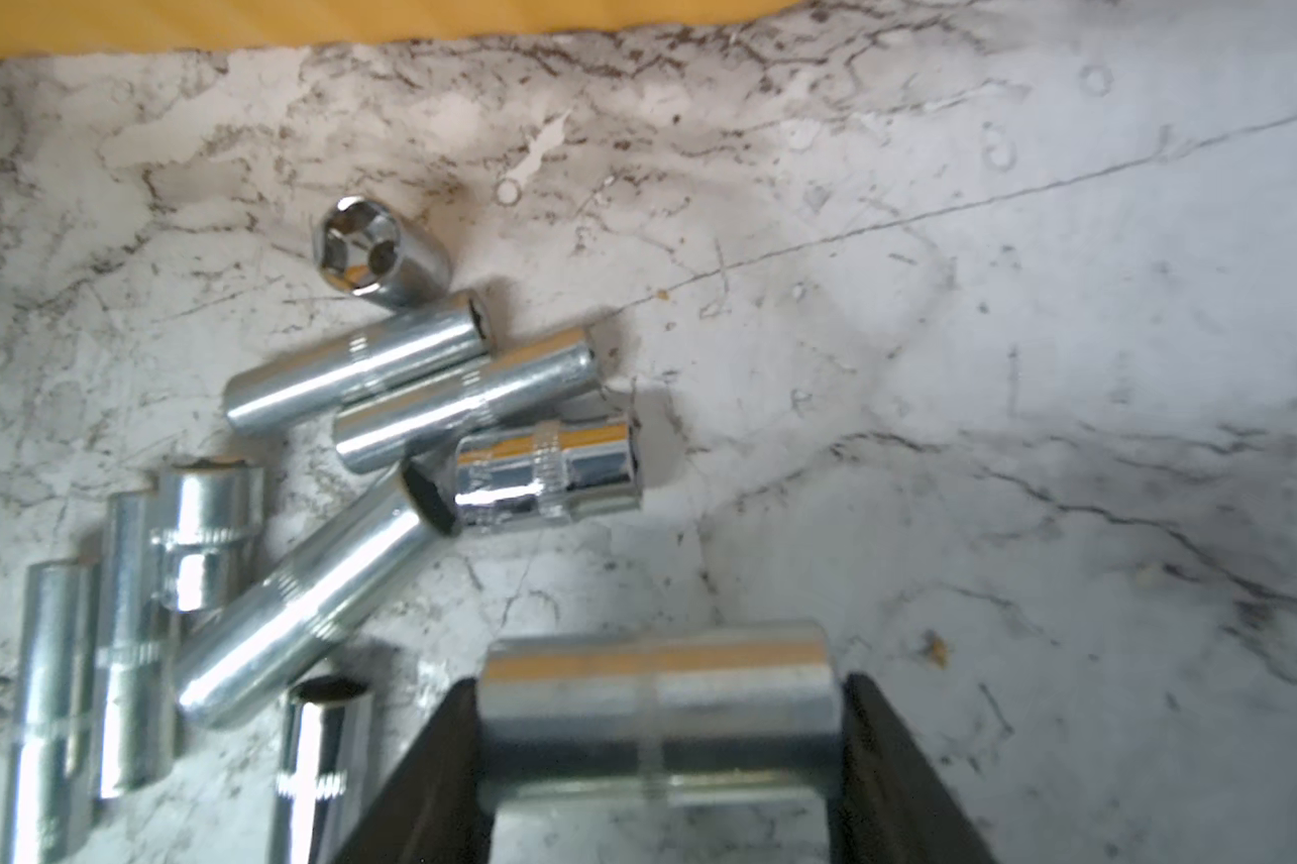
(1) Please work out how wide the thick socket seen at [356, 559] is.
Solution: 0.6 in.
